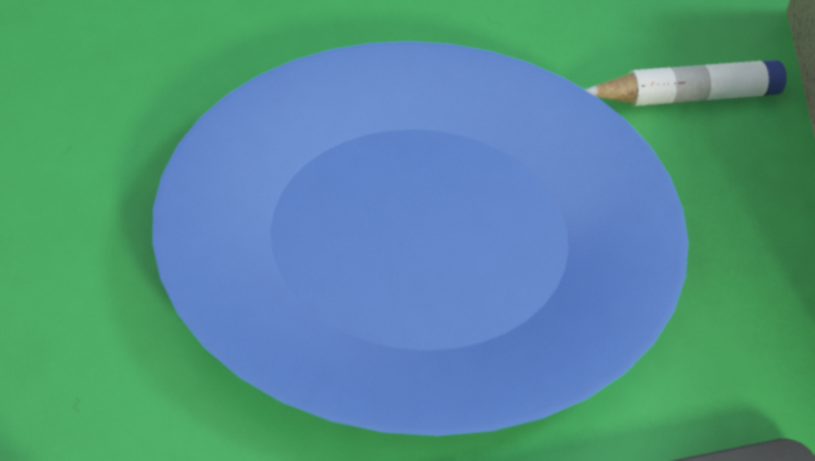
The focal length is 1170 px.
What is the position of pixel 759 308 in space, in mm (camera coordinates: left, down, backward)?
(-142, 31, -472)

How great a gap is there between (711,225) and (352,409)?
18.7 centimetres

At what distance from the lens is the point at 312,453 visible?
417 millimetres

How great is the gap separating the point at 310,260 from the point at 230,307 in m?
0.044

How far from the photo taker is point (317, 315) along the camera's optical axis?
45.4 centimetres

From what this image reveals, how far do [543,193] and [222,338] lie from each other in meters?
0.157

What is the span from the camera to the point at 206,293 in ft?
1.462

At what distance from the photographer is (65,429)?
419 millimetres

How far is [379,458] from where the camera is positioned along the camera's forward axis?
0.417 metres

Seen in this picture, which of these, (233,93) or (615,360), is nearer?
(615,360)

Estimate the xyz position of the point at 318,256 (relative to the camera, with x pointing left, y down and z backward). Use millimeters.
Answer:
(36, 11, -475)

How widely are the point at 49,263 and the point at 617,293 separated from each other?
22.6 centimetres

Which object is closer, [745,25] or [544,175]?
[544,175]

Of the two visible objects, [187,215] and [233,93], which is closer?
[187,215]

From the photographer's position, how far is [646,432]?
430 mm

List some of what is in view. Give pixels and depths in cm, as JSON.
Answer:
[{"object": "plate", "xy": [420, 238], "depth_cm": 48.4}]

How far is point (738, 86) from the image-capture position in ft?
1.799

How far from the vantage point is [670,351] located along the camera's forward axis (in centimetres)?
45.6
